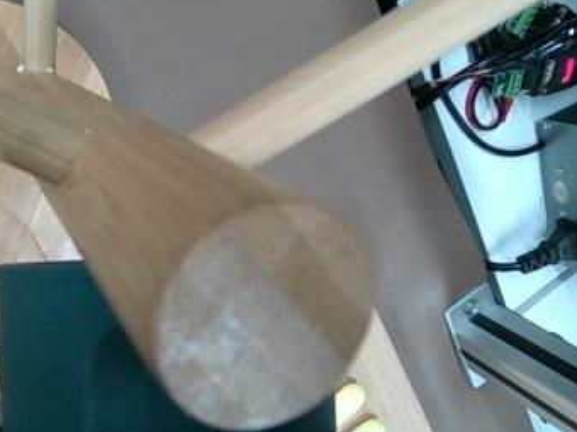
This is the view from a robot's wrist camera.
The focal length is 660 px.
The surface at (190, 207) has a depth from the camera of 6.2cm.
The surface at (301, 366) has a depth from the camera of 6.3cm.
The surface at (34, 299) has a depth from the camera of 11.4cm.
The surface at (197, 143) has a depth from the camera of 9.1cm.
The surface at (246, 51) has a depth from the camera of 36.2cm.
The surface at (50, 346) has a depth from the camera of 11.2cm.
